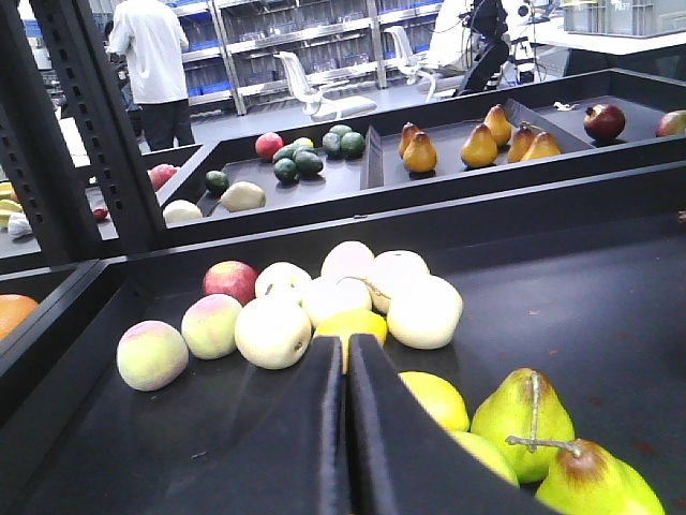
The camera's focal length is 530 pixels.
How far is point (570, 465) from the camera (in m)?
0.324
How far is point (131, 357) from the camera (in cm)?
59.4
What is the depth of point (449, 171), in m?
1.154
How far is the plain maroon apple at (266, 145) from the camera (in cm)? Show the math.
Real span ~ 8.0 cm
Opposite edges: (258, 155), (277, 134)
Span in the image = sqrt((277 - 258)**2 + (155 - 134)**2) = 28 px
Depth = focal length * real span / span in the image = 530 * 8.0 / 28 = 151.4 cm
